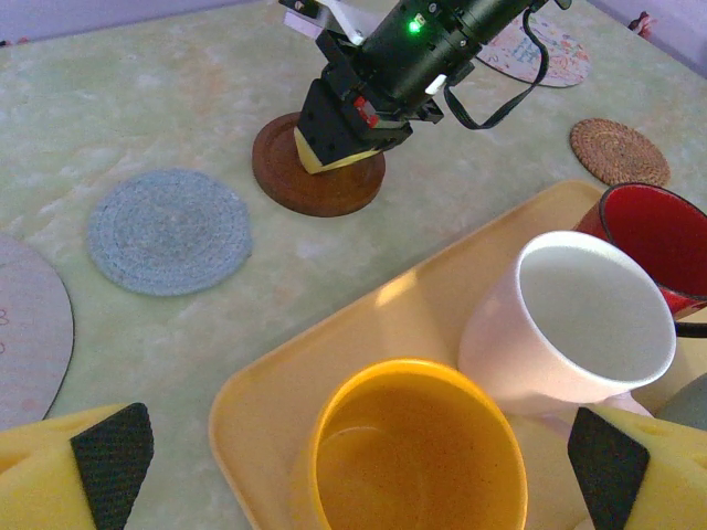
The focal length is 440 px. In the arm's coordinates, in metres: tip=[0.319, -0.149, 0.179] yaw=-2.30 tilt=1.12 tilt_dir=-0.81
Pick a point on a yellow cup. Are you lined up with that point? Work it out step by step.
Yellow cup: pixel (418, 458)
Where the gripper would land if lowered straight down: (326, 456)
Offset right in the image ≈ 0.058 m
Offset up in the image ≈ 0.017 m
Image right, in the arm's axes = (cos(yaw), sin(yaw)) = (cos(-2.30), sin(-2.30)) = (-0.666, -0.746)
Image up, in the arm's axes = (-sin(yaw), cos(yaw)) = (0.746, -0.666)
Move = offset right · image right + offset up · image up = 0.058 · (-0.666, -0.746) + 0.017 · (0.746, -0.666) = (-0.026, -0.055) m
Target = tip + move = (0.319, -0.149) + (-0.026, -0.055) = (0.293, -0.204) m
Distance to move = √((-0.026)² + (-0.055)²) = 0.061 m
Lined up (within 0.02 m)? 0.061 ≥ 0.02, so no
